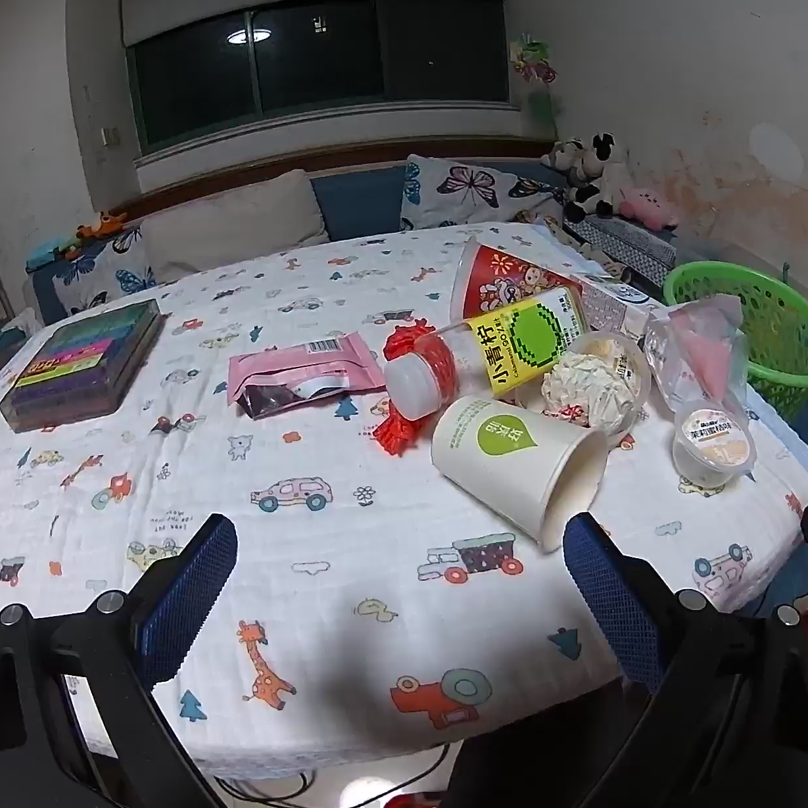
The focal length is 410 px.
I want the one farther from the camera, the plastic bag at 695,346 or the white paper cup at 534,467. the plastic bag
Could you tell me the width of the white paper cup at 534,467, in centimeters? 5.7 cm
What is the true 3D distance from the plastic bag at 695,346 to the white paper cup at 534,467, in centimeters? 18.6 cm
